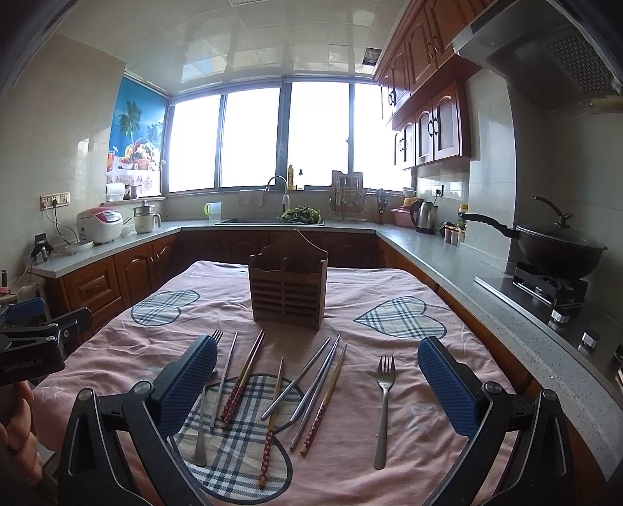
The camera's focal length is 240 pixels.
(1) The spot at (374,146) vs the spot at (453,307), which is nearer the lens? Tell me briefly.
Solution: The spot at (453,307) is nearer.
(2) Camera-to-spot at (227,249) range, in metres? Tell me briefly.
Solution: Roughly 1.62 m from the viewpoint.
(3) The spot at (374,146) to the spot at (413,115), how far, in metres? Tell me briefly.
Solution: roughly 0.73 m
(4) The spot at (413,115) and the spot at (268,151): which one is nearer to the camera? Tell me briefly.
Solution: The spot at (413,115) is closer.
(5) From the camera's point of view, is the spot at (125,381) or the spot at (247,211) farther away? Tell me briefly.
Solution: The spot at (247,211), it's more distant.
